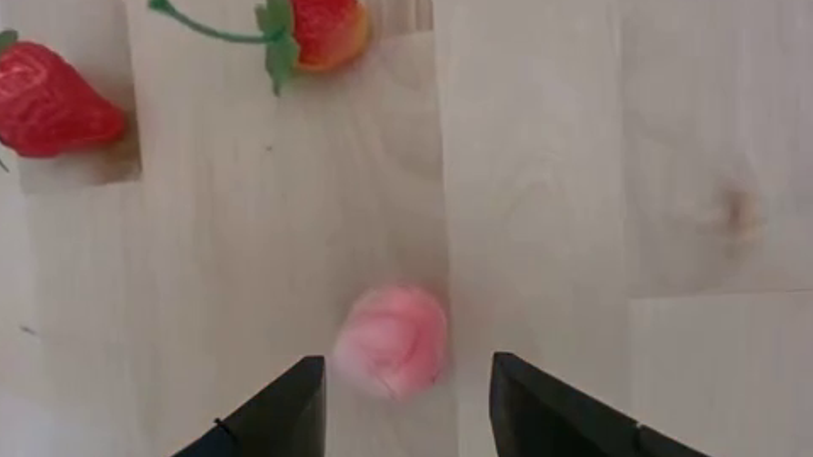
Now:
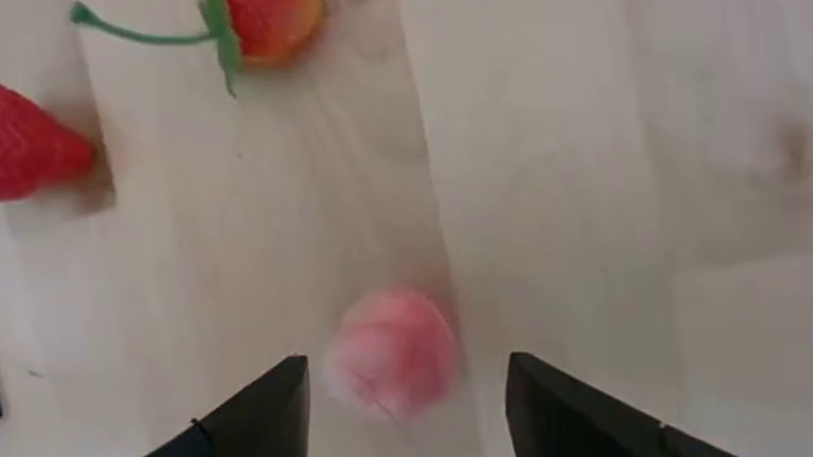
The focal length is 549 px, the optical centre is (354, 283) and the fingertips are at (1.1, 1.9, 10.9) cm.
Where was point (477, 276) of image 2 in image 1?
[472, 280]
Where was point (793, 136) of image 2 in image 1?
[734, 199]
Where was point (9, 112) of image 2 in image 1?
[56, 76]
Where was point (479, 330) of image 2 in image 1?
[468, 326]
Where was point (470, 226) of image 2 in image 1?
[472, 237]
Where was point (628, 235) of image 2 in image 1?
[599, 260]
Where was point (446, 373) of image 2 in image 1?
[440, 361]
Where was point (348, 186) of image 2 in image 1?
[368, 190]
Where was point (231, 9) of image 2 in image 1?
[295, 20]
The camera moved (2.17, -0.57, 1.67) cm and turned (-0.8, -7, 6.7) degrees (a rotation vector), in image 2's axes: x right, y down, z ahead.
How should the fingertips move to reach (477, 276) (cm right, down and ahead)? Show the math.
Same point in image 1: (472, 280)
Lens distortion: small
Without the rotation = (472, 280) rotated by (0.8, 7, -6.7) degrees = (543, 254)
Parallax in x = 543 - 477 = 66 px
Pixels from centre = 543 - 354 = 189 px
Depth = (focal length * move right - pixels from centre * move ahead) / parallax = (549 * 2.17 - 189 * 1.67) / 66 = (1191.33 - 315.63) / 66 = 875.7 / 66 = 13.3 cm
Right of the camera = (x - centre x) * depth / focal length = (477 - 354) * 13.3 / 549 = 3.0 cm
Down from the camera = (y - centre y) * depth / focal length = (276 - 283) * 13.3 / 549 = -0.2 cm
From the fingertips = (right, down, depth) - fingertips = (3.0, -0.2, 13.3) - (1.1, 1.9, 10.9) = (1.9, -2.1, 2.4) cm
Would the fingertips close on that exact spot? no
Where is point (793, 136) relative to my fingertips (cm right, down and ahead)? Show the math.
Same point in image 1: (734, 199)
Lens distortion: small
Without the rotation = (734, 199) rotated by (0.8, 7, -6.7) degrees = (829, 130)
Parallax in x = 829 - 793 = 36 px
Pixels from centre = 829 - 354 = 475 px
Depth = (focal length * move right - pixels from centre * move ahead) / parallax = (549 * 2.17 - 475 * 1.67) / 36 = (1191.33 - 793.25) / 36 = 398.08 / 36 = 11.1 cm
Right of the camera = (x - centre x) * depth / focal length = (793 - 354) * 11.1 / 549 = 8.9 cm
Down from the camera = (y - centre y) * depth / focal length = (136 - 283) * 11.1 / 549 = -3.0 cm
From the fingertips = (right, down, depth) - fingertips = (8.9, -3.0, 11.1) - (1.1, 1.9, 10.9) = (7.8, -4.9, 0.2) cm
Would the fingertips close on that exact spot? no
